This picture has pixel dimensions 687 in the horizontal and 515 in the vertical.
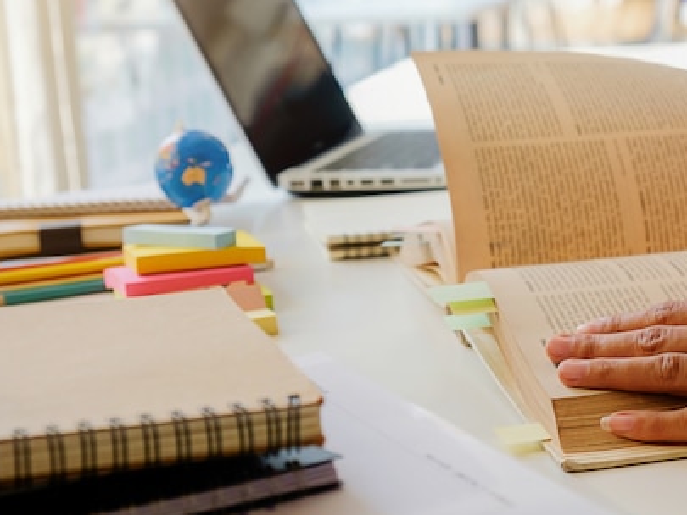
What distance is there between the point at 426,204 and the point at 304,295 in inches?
11.7

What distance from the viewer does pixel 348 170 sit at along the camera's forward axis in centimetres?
131

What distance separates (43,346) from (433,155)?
0.93 meters

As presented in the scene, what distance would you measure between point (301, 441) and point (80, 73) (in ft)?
9.20

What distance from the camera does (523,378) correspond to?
0.64 meters

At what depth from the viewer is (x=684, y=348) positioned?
61 cm

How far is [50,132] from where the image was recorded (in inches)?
114

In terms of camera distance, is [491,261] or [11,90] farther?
[11,90]

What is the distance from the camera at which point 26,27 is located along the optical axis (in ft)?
9.25

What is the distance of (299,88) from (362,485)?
3.25ft

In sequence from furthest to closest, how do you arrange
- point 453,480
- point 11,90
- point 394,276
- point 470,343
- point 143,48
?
point 143,48 → point 11,90 → point 394,276 → point 470,343 → point 453,480

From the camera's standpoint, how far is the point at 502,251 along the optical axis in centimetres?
82

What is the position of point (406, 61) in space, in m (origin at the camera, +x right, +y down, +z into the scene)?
(0.14, -0.42, 2.49)

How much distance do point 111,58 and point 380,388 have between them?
3.42m

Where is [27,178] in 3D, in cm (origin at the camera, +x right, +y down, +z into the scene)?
(-78, -19, 289)

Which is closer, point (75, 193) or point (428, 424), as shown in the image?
point (428, 424)

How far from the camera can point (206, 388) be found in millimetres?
451

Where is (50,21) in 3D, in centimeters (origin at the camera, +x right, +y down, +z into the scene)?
(-72, -58, 287)

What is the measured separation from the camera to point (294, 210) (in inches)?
48.8

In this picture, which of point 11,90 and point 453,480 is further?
point 11,90

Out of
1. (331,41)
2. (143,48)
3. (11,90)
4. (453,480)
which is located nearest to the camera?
(453,480)

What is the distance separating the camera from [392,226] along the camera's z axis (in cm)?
104

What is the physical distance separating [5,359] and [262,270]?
0.50 metres
